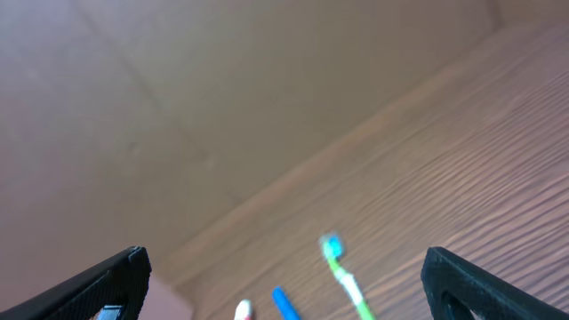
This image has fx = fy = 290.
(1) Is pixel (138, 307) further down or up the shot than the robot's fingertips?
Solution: Down.
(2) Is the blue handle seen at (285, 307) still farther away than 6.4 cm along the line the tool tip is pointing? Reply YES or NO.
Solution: YES.
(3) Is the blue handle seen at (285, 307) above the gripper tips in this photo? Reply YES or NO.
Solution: NO.
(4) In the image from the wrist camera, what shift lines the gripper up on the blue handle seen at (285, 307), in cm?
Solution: Right by 0.3 cm / down by 21.4 cm.
